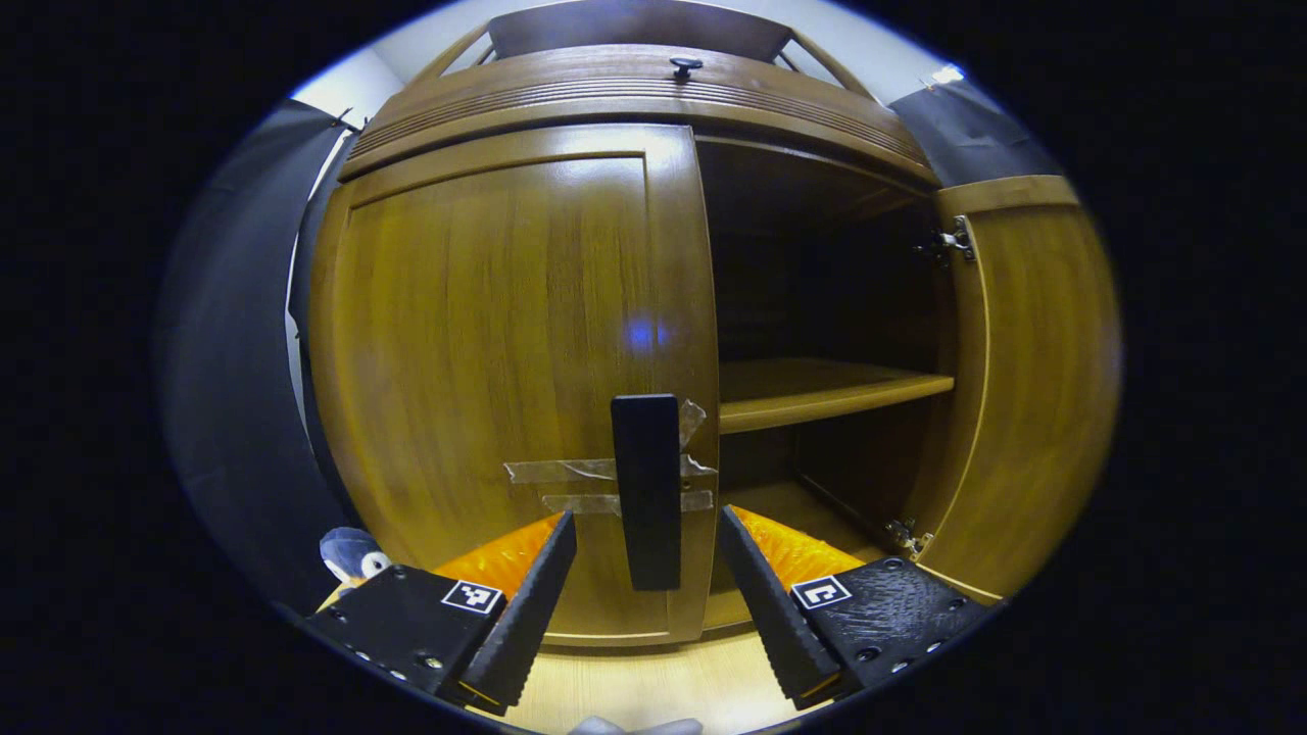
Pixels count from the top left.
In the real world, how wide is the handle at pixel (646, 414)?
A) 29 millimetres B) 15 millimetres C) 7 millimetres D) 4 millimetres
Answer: A)
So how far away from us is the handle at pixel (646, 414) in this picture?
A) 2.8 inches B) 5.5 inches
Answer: B)
